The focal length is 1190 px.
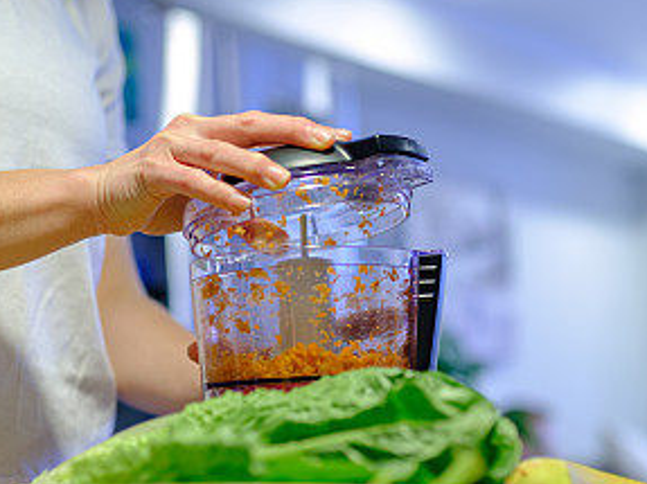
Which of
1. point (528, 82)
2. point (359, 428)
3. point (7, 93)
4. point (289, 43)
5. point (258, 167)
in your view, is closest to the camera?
point (359, 428)

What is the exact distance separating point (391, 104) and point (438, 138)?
1.29ft

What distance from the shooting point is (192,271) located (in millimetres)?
1014

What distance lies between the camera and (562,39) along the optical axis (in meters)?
6.10

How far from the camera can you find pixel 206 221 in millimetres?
943

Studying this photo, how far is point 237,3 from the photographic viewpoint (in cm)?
456

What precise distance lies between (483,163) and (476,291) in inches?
27.8

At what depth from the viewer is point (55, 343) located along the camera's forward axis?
3.87 ft

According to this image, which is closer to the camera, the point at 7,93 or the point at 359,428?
the point at 359,428

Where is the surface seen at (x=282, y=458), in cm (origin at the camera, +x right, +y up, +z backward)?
(-2, -10, -57)

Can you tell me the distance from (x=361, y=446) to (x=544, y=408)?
5.38 metres

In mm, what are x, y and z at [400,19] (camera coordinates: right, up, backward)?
(345, 987, -5347)

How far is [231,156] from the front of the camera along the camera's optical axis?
82 centimetres

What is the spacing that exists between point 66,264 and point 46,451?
0.19 meters

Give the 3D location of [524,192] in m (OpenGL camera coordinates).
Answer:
(1.10, 0.27, -6.50)

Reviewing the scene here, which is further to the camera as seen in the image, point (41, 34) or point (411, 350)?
point (41, 34)

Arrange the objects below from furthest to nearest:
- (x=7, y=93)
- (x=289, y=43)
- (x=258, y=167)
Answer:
(x=289, y=43) > (x=7, y=93) > (x=258, y=167)

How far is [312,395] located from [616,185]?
275 inches

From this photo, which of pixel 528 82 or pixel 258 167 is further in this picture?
pixel 528 82

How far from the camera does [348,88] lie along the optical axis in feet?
17.2

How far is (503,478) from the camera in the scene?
64 cm

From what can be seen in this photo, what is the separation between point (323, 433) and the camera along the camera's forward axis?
1.97ft

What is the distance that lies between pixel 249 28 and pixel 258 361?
153 inches
